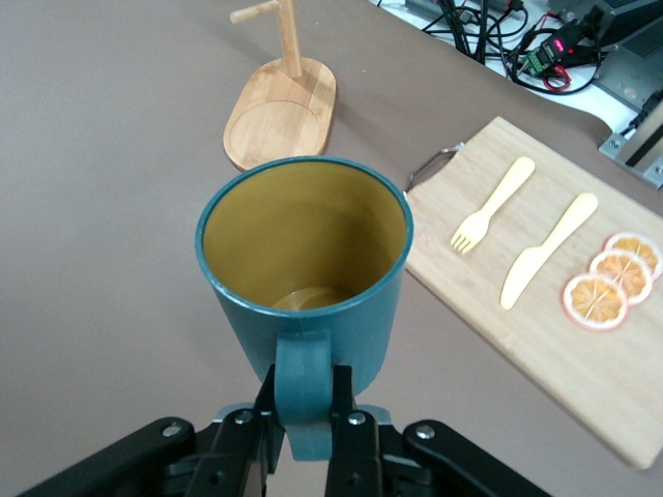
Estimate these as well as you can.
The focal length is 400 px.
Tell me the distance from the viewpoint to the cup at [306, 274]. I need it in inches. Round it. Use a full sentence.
From where the picture was taken, the cup at [306, 274] is about 9in away.
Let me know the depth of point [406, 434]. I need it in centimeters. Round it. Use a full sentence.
Point [406, 434] lies at roughly 11cm from the camera.
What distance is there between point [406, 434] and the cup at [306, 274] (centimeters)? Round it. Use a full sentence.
From point [406, 434] to the cup at [306, 274] it is 13cm.
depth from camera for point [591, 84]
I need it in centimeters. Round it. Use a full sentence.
Seen from the camera, point [591, 84] lies at a depth of 57cm.
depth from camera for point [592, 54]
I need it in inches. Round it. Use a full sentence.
Looking through the camera, point [592, 54] is about 22in away.
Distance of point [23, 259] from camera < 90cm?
Yes.
